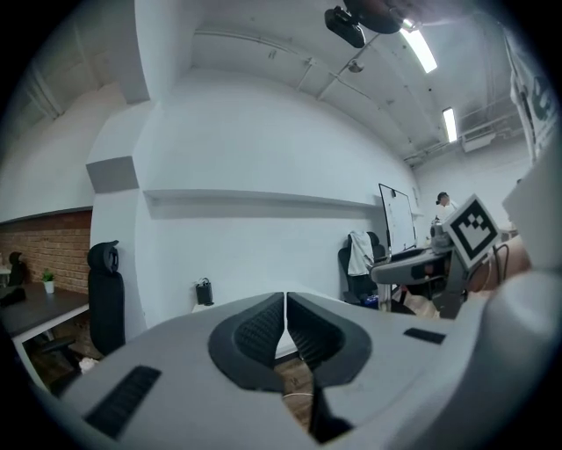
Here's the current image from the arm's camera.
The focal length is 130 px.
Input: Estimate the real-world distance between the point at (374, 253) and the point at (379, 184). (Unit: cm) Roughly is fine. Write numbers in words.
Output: eighty-eight centimetres
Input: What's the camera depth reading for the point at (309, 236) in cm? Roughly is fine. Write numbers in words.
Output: one hundred eighteen centimetres
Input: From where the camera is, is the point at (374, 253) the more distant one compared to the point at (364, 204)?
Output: no
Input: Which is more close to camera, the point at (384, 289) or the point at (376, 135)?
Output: the point at (384, 289)
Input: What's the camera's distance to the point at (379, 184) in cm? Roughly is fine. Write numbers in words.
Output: one hundred thirty-nine centimetres
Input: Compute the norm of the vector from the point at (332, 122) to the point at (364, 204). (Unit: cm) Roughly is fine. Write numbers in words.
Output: one hundred seventeen centimetres
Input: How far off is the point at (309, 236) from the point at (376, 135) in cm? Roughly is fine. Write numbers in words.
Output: two hundred seventy-four centimetres
